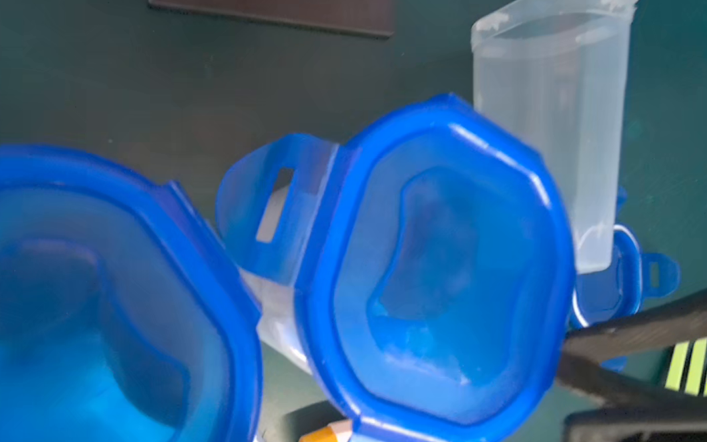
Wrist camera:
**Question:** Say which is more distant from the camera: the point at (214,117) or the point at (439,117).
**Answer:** the point at (214,117)

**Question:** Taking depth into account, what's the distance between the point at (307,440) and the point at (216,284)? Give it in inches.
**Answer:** 6.7 in

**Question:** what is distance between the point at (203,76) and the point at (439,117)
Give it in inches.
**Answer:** 6.2 in

